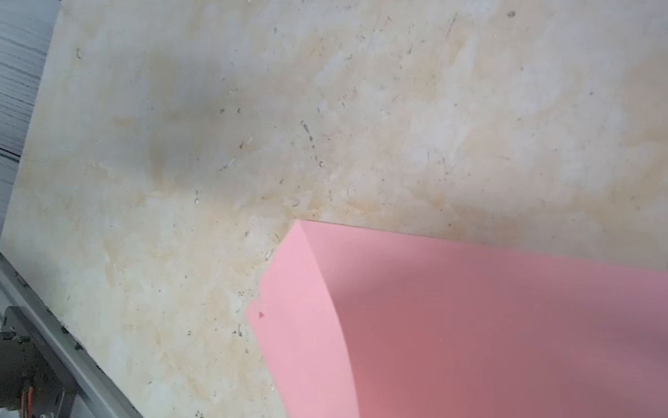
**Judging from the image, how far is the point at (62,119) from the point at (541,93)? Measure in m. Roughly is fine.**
Approx. 0.53 m

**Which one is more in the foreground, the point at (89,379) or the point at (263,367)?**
The point at (263,367)

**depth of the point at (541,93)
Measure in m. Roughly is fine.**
Approx. 0.16 m

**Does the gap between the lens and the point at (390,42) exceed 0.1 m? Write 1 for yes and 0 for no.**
1

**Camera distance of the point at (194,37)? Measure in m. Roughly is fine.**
Approx. 0.34 m

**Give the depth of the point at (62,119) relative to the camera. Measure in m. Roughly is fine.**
Approx. 0.50 m

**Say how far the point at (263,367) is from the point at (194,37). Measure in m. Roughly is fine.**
Approx. 0.26 m

